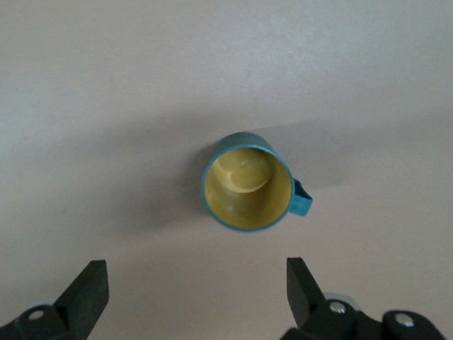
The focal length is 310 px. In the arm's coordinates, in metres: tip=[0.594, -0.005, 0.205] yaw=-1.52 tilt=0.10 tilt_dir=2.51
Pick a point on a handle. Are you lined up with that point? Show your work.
Handle: at (301, 202)
Going straight down, the gripper lands at: (218, 169)
Offset right in the image: about 0.083 m
Offset up in the image: about -0.014 m
Image right, in the arm's axes = (cos(yaw), sin(yaw)) = (cos(-1.52), sin(-1.52)) = (0.051, -0.999)
Image up, in the arm's axes = (-sin(yaw), cos(yaw)) = (0.999, 0.051)
Move = offset right * image right + offset up * image up = 0.083 * (0.051, -0.999) + (-0.014) * (0.999, 0.051) = (-0.010, -0.084) m
Goal = tip + move = (0.594, -0.005) + (-0.010, -0.084) = (0.584, -0.089) m
Distance to move = sqrt((-0.010)^2 + (-0.084)^2) = 0.085 m
Lined up (within 0.02 m)? 0.085 >= 0.02, so no
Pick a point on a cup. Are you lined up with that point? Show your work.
Cup: at (250, 189)
Going straight down, the gripper lands at: (218, 169)
Offset right in the image: about 0.039 m
Offset up in the image: about -0.025 m
Image right, in the arm's axes = (cos(yaw), sin(yaw)) = (cos(-1.52), sin(-1.52)) = (0.051, -0.999)
Image up, in the arm's axes = (-sin(yaw), cos(yaw)) = (0.999, 0.051)
Move = offset right * image right + offset up * image up = 0.039 * (0.051, -0.999) + (-0.025) * (0.999, 0.051) = (-0.023, -0.040) m
Goal = tip + move = (0.594, -0.005) + (-0.023, -0.040) = (0.571, -0.045) m
Distance to move = sqrt((-0.023)^2 + (-0.040)^2) = 0.046 m
Lined up (within 0.02 m)? 0.046 >= 0.02, so no
